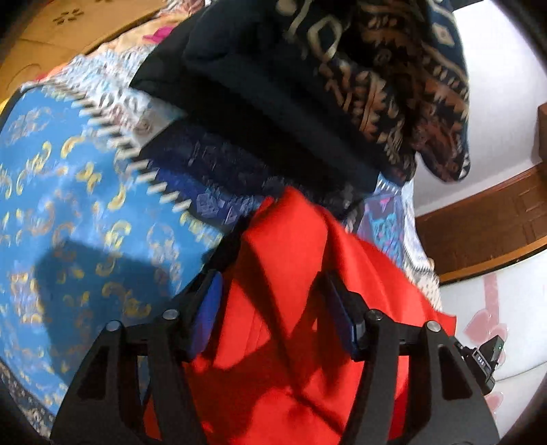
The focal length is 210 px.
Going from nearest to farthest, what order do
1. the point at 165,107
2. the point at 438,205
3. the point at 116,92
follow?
1. the point at 116,92
2. the point at 165,107
3. the point at 438,205

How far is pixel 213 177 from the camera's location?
5.72 inches

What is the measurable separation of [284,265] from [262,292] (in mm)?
18

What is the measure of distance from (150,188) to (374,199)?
0.744 ft

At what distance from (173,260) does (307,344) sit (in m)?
0.086

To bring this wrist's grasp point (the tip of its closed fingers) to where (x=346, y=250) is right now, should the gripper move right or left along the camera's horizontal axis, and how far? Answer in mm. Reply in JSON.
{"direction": "right", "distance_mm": 42}

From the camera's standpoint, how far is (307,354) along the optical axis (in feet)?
0.295

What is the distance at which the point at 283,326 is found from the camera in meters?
0.093

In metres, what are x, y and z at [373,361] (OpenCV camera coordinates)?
(0.031, 0.044, 0.050)

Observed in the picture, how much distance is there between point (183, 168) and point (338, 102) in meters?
0.107

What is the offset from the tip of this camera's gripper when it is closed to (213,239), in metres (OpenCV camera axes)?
(-0.039, -0.023, 0.003)

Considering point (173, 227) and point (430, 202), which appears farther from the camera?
point (430, 202)

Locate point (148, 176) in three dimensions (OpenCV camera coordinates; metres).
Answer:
(-0.075, -0.027, 0.109)

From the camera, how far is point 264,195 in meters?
0.165

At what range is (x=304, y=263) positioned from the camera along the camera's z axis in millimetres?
110

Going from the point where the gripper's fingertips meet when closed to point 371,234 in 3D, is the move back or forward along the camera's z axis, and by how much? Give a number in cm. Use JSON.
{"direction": "forward", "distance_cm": 7.9}

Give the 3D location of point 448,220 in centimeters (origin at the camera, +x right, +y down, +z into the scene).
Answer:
(181.5, -1.4, 164.4)

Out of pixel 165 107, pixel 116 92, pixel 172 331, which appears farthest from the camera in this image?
pixel 165 107

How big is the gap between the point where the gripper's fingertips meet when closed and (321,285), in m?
0.034

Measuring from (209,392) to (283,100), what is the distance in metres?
0.171

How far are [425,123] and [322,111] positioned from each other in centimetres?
6.7

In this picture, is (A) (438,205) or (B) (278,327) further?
(A) (438,205)

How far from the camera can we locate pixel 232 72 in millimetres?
100

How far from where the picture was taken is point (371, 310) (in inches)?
2.90

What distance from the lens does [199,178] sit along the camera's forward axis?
137 mm

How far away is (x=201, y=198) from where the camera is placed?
0.134 m
